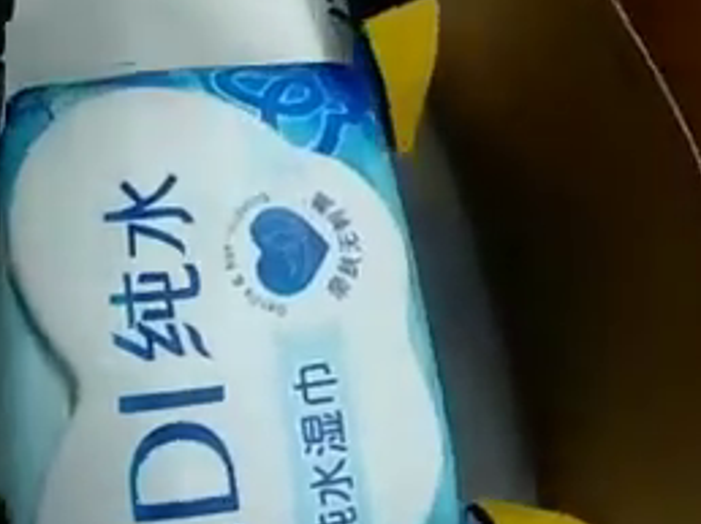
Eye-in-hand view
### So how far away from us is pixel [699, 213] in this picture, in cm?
Somewhere near 9.8 centimetres.

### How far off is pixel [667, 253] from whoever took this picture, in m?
0.109 metres.

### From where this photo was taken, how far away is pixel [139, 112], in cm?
10.1 centimetres or so.

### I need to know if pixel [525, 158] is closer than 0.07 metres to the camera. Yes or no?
no

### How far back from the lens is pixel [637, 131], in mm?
I'd estimate 111 millimetres.

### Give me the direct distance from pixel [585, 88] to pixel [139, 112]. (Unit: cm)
Around 9.9 centimetres.

